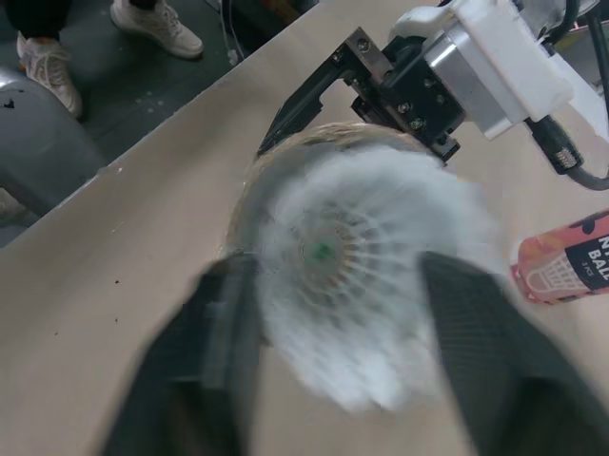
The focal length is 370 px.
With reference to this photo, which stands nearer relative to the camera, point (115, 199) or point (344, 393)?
point (344, 393)

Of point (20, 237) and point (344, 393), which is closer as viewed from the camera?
point (344, 393)

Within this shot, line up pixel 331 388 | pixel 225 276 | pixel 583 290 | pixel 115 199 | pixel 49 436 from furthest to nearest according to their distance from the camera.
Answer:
1. pixel 583 290
2. pixel 115 199
3. pixel 49 436
4. pixel 331 388
5. pixel 225 276

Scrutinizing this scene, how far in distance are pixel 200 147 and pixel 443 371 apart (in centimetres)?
20.3

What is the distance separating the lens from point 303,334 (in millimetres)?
110

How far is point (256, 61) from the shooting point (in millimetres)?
286

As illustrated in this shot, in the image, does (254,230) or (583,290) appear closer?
(254,230)

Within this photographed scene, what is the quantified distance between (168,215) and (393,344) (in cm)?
15.4

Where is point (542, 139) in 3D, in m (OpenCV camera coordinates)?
(0.091, -0.035, 0.141)

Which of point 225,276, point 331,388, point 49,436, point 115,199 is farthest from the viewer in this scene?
point 115,199

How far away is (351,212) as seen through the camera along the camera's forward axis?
11.3 centimetres

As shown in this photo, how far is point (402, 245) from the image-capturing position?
0.114 m

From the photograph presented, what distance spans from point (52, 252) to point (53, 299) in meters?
0.024

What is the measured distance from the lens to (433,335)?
0.289ft

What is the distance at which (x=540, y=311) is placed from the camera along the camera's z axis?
33.3 cm

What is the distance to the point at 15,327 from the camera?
166mm

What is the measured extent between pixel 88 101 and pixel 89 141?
0.749 metres

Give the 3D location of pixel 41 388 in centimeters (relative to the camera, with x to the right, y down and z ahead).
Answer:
(-11.7, 7.0, 16.3)

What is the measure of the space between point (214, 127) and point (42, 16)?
89.9 cm

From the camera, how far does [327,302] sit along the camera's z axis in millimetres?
116

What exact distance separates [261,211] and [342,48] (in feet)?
0.335

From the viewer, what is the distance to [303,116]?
0.572 feet

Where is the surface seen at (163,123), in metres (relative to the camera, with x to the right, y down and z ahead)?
(-0.091, -0.067, 0.235)
